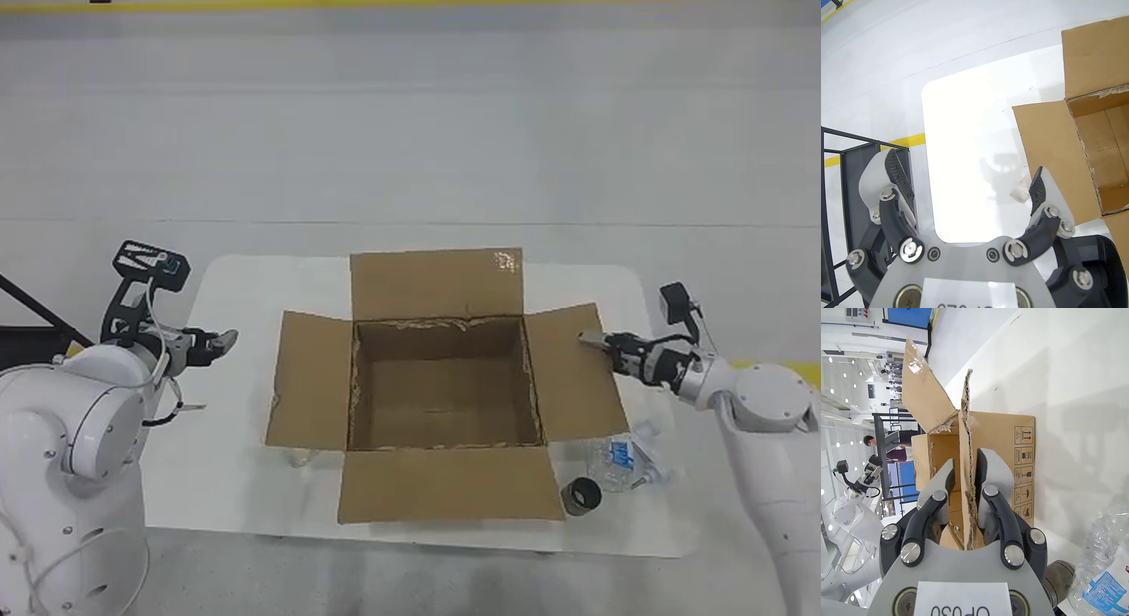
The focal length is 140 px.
Between pixel x=963, y=193 and pixel x=950, y=24, how far is it in inches? A rough figure will do.
65
Estimate the real-world distance between pixel x=927, y=9 and pixel x=1029, y=143. (Unit: inches) A rough figure will do.
78
In this image, which is closer: pixel x=927, y=9 or pixel x=959, y=101?
pixel x=959, y=101
What's nearer the camera in this picture, pixel x=1029, y=143 or pixel x=963, y=193?
pixel x=1029, y=143
Which sits closer to the camera, pixel x=1009, y=62 or pixel x=882, y=131, in this frame?
pixel x=1009, y=62
How far away does pixel x=950, y=24 sit from the point where this was shot in inches? A rough figure will do.
51
